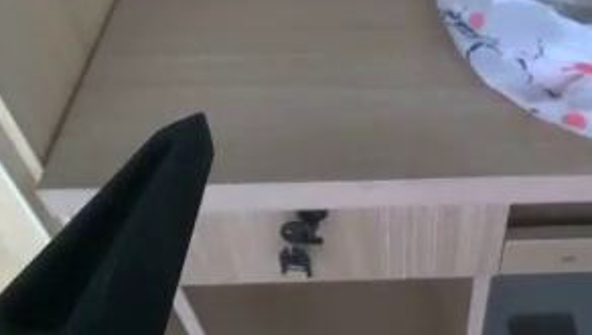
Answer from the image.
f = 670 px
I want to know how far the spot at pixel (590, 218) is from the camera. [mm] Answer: 493 mm
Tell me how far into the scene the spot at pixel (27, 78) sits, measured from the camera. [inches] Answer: 17.8 in
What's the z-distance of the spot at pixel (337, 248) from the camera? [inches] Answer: 19.8 in
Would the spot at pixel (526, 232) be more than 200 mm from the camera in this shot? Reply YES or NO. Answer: YES
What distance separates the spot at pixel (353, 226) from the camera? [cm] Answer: 47.9 cm
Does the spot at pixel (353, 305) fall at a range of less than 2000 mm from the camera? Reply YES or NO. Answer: YES
